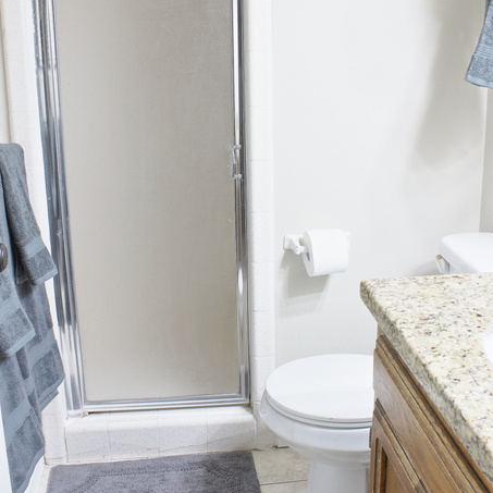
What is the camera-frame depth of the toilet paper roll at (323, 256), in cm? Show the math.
Edges: (325, 229), (325, 276)
Actual span parallel to the image plane ≈ 14.7 cm
Span in pixels = 276 - 229 = 47 px
Focal length ≈ 680 px
Depth = focal length × actual span / span in pixels = 680 × 14.7 / 47 = 212.7 cm
